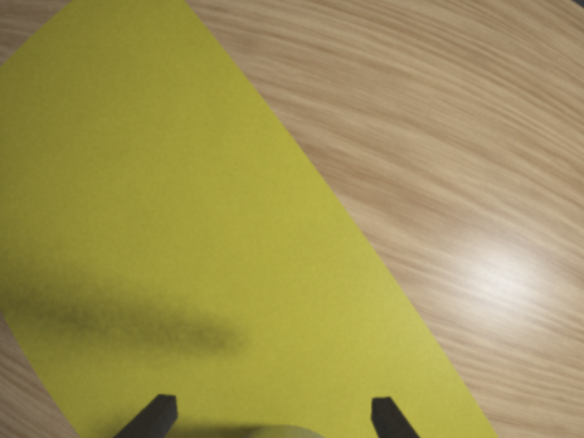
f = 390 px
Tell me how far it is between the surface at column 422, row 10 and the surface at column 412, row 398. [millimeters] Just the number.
258

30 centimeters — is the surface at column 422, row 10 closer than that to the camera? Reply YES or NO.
YES

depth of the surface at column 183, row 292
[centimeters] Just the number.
22.5

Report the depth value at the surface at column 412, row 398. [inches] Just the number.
8.5

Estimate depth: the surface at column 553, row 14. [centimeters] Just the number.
23.0

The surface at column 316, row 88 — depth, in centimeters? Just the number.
23.1

